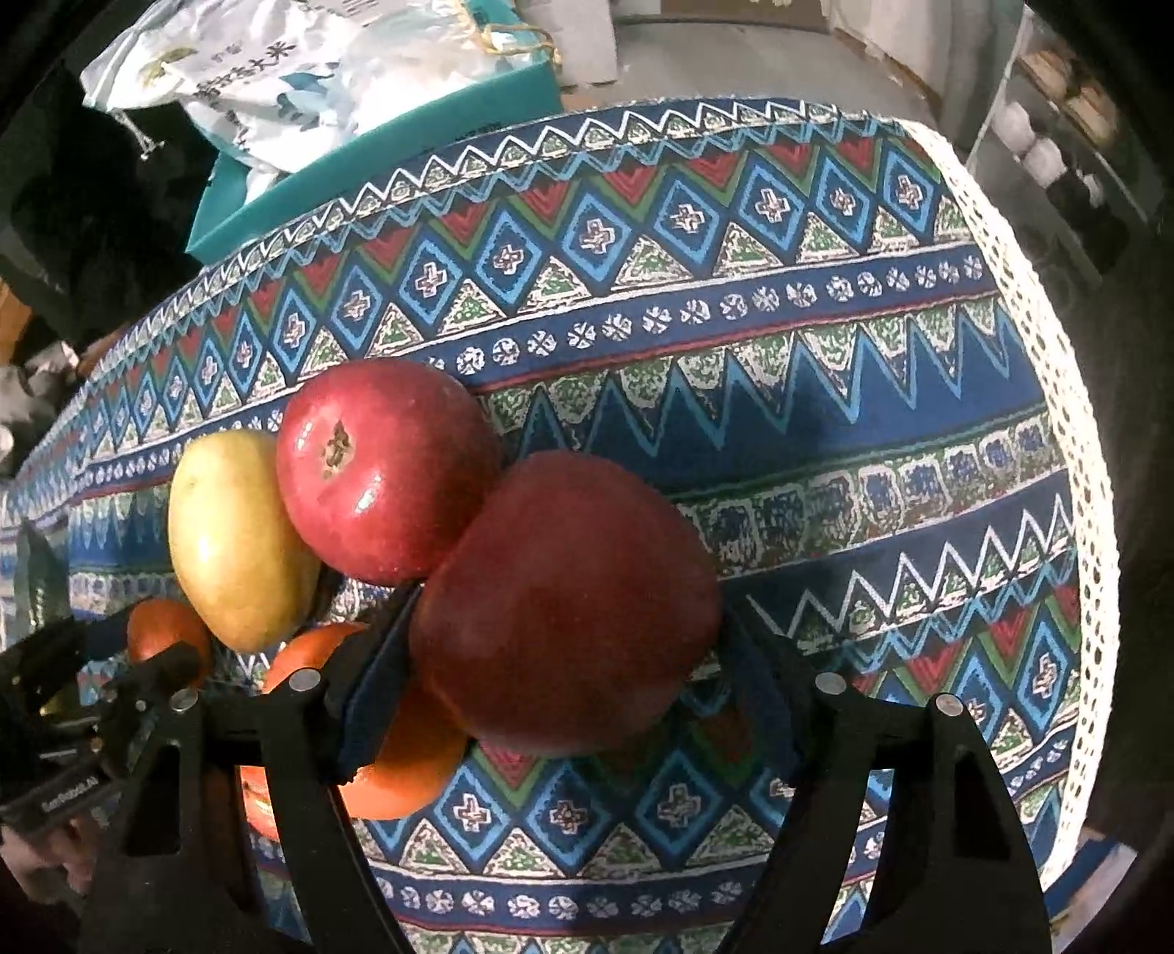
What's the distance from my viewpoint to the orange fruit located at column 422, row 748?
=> 10.0 cm
